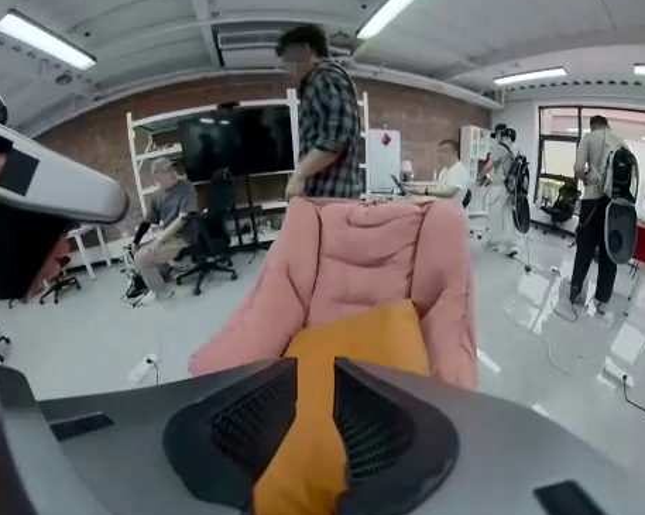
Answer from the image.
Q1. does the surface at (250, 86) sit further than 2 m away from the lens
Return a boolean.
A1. True

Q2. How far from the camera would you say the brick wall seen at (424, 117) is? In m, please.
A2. 3.35

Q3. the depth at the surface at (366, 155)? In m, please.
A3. 2.72

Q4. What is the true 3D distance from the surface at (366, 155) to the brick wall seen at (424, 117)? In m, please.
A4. 1.87

